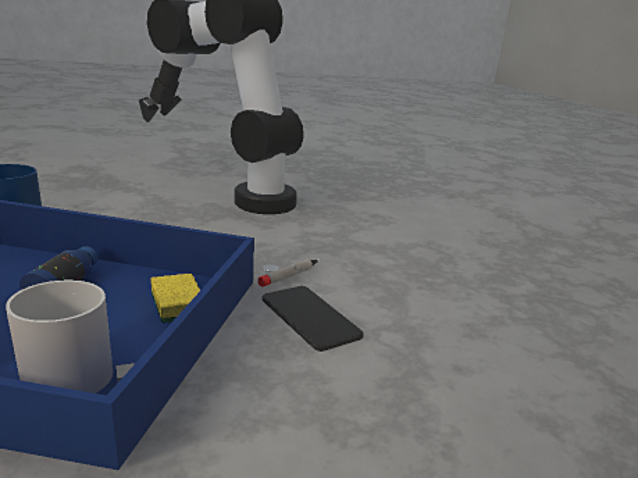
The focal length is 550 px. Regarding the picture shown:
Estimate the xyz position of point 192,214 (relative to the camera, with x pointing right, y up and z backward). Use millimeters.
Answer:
(-250, 47, -1121)

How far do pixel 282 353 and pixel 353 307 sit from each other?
0.532 ft

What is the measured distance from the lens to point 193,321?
2.084ft

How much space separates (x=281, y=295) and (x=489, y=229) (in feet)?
1.873

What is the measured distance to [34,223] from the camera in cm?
89.2

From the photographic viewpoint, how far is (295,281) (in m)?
0.879

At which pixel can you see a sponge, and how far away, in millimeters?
(173,295), 749 millimeters

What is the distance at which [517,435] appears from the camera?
22.44 inches

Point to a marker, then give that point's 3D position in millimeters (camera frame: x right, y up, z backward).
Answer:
[285,273], at (-52, -55, -875)

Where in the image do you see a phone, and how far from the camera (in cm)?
(313, 318), 75.7 cm

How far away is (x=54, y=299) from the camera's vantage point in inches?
24.38

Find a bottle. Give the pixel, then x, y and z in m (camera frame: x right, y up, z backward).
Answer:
(63, 267), at (-0.343, -0.040, -0.767)

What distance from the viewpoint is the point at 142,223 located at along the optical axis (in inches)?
33.74

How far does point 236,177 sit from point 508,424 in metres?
0.969

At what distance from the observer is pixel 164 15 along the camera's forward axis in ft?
3.724

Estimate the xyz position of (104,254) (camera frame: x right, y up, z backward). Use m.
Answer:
(-0.333, -0.026, -0.888)

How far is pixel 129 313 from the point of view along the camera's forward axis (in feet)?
2.455
